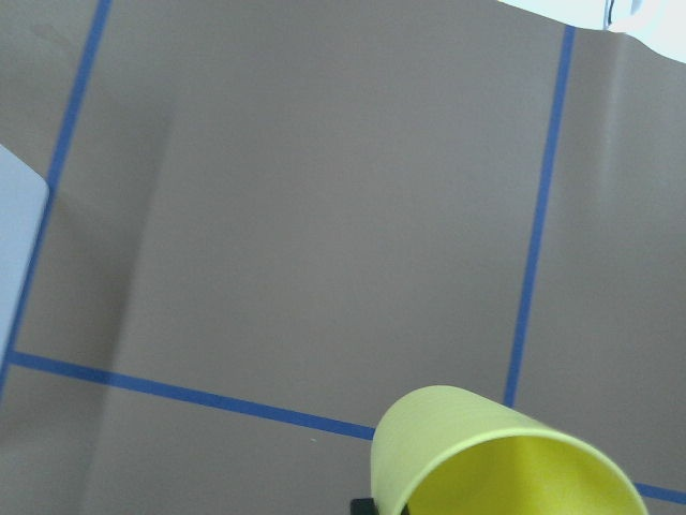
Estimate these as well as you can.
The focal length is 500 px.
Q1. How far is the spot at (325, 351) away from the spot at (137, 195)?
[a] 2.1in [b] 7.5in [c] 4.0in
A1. b

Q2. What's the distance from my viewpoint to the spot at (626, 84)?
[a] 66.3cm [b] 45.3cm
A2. b

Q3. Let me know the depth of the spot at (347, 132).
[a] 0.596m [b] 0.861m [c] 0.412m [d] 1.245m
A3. c

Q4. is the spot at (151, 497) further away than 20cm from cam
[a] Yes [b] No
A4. a

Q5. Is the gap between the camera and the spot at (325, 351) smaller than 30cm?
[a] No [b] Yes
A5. a

